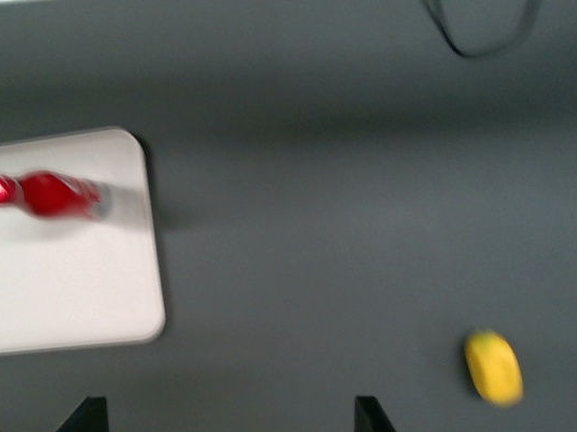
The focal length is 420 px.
So how far away from us is the bottle at (41, 193) in this picture?
1. 31.0 inches
2. 8.2 inches
3. 16.0 inches
-> 3
Which side of the fingers is the bottle at (41, 193) on, and how far over?
1. 7.8 inches left
2. 7.8 inches right
-> 1
The bottle at (41, 193) relative to the end effector axis, up/down, as seen from the wrist camera?
1. 3.4 inches down
2. 3.4 inches up
-> 2
